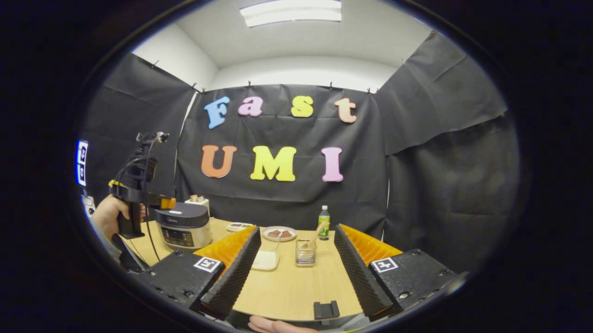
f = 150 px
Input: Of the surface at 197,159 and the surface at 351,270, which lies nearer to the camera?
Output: It looks like the surface at 351,270 is nearer.
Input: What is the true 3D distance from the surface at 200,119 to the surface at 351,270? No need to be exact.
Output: About 157 cm.
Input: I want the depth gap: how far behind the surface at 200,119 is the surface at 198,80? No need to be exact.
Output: It's 25 cm farther away.
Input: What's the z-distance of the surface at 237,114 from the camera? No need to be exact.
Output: I'd say 119 cm.
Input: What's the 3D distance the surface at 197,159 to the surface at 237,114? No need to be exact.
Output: 58 cm
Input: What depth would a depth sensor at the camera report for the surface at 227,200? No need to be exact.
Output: 110 cm or so.
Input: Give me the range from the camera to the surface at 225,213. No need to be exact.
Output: About 108 cm from the camera.
